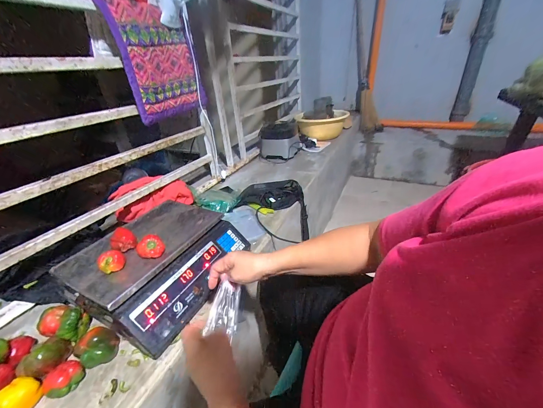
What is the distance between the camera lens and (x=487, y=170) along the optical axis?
0.689 feet

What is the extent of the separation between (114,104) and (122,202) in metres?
0.281

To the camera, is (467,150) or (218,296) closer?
(218,296)

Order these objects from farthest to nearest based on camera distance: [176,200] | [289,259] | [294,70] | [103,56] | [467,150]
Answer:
[467,150] → [294,70] → [176,200] → [103,56] → [289,259]

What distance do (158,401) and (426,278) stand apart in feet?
1.597

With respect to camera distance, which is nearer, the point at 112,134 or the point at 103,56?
the point at 103,56

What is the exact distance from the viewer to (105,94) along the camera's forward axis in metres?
0.657

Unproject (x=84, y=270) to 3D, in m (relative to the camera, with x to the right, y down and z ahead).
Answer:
(-0.392, 0.140, 0.500)

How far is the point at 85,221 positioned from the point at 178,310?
15.09 inches

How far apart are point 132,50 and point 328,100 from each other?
1188 mm

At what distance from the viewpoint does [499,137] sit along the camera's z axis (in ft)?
5.788

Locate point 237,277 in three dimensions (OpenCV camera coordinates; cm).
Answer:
(-6.0, 13.0, 42.1)

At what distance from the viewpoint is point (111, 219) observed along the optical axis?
2.623 ft

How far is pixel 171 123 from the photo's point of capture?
805mm

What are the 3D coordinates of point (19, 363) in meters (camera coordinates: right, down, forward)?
(-0.440, 0.279, 0.417)

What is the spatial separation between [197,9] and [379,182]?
1603 millimetres

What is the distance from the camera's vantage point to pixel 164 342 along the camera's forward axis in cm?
44.8

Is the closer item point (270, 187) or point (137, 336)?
point (137, 336)

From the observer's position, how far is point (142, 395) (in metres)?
0.402

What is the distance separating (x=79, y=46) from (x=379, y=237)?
0.853 metres

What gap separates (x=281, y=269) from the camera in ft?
1.387

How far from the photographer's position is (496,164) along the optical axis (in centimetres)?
20.8

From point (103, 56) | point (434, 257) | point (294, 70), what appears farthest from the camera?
point (294, 70)
